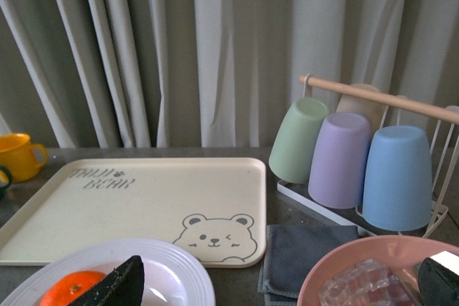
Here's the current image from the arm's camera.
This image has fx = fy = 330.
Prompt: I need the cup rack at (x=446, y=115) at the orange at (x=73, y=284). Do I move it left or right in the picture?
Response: left

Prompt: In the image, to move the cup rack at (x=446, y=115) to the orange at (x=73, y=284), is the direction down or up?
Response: down

